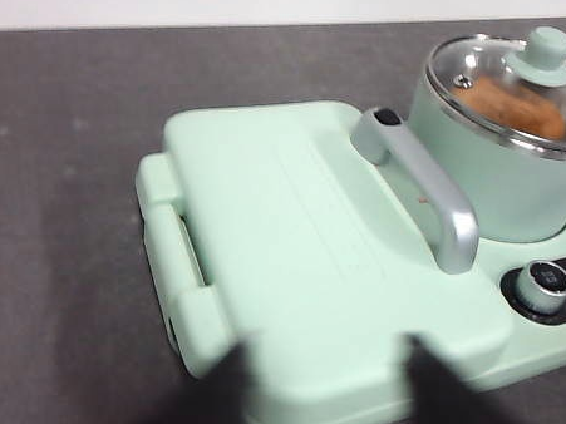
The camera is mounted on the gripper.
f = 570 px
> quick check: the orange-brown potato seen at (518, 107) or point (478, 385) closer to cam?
The closer one is point (478, 385).
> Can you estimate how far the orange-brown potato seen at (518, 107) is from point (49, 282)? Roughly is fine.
Straight line: 359 mm.
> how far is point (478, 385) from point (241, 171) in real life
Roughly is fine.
Around 207 mm, point to point.
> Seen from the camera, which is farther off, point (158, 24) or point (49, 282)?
Point (158, 24) is further away.
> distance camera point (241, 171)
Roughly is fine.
Looks like 394 mm.
